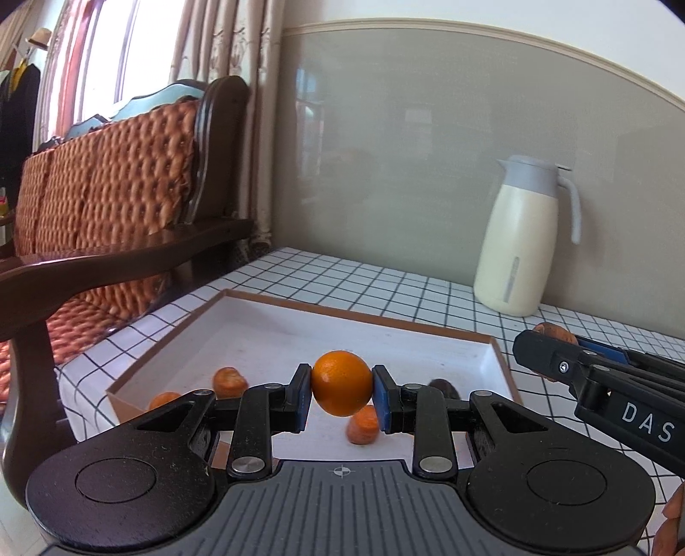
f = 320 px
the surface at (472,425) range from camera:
87 mm
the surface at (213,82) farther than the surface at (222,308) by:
163 mm
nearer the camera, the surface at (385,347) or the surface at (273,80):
the surface at (385,347)
